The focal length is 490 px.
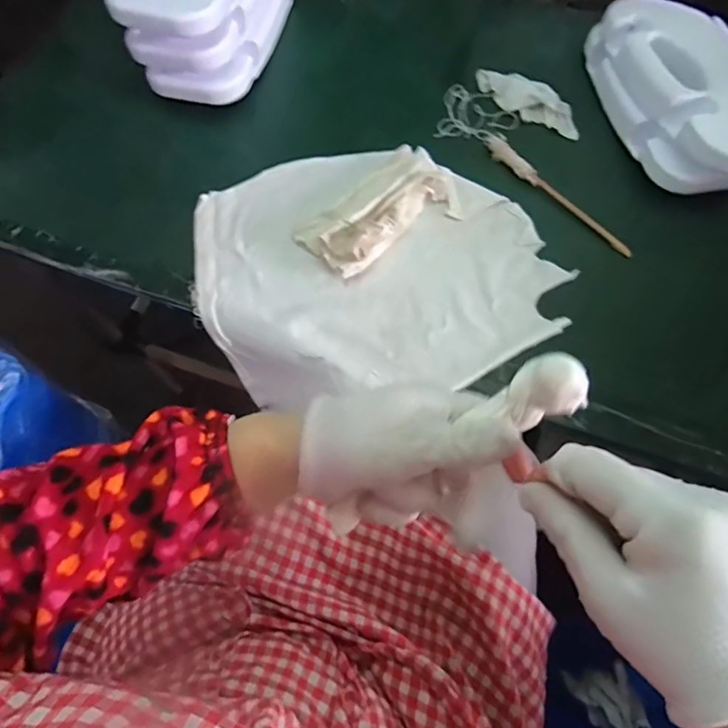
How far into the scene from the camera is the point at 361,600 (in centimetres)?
40.7

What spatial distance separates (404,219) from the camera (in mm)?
534

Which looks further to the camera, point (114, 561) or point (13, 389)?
point (13, 389)

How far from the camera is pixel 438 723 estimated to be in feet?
1.094

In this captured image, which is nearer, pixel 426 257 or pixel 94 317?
pixel 426 257

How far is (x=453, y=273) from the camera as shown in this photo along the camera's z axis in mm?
513

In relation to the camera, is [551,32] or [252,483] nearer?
[252,483]

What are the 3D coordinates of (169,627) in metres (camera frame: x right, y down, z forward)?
(-0.152, 0.206, 0.381)

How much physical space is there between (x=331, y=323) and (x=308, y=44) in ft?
1.421

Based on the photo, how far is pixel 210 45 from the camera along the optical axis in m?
0.534

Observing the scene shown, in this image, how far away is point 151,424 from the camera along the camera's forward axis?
0.271 metres

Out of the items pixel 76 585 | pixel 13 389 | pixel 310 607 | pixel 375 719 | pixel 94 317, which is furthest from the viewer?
pixel 94 317

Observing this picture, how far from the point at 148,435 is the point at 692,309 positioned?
0.512 meters

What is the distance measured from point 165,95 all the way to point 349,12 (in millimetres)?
289

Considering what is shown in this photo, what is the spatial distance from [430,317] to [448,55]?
408 millimetres

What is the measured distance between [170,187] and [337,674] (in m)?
0.539

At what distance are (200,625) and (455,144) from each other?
566mm

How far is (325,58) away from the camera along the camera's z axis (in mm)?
663

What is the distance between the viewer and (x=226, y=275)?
1.683ft

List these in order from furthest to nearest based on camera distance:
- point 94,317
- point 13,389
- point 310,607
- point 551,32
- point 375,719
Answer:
point 94,317, point 551,32, point 13,389, point 310,607, point 375,719

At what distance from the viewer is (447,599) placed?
38.9cm

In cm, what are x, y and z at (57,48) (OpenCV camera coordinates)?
(-39.8, -41.0, 63.5)

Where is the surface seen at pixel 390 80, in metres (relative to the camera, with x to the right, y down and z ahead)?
(0.035, -0.380, 0.655)
